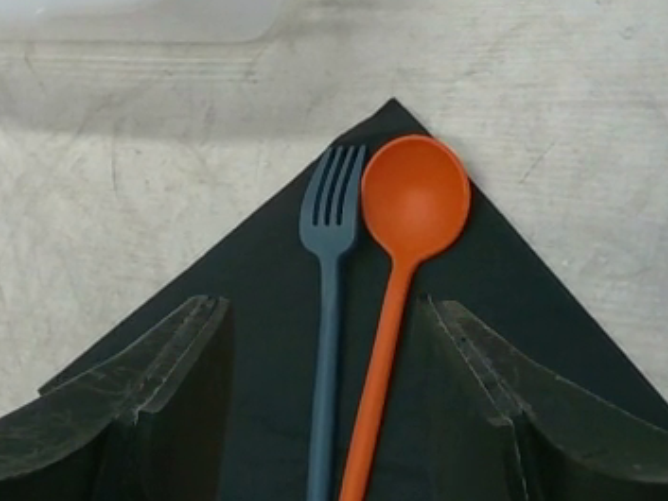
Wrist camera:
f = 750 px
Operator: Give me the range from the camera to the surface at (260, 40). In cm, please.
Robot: ~32.9cm
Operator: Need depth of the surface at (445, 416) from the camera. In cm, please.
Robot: ~12.2cm
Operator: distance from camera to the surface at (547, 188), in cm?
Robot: ~26.7cm
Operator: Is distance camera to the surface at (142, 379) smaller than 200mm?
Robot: Yes
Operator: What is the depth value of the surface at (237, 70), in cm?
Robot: ~33.0cm
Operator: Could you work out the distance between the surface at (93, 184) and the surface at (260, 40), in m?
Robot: ~0.103m
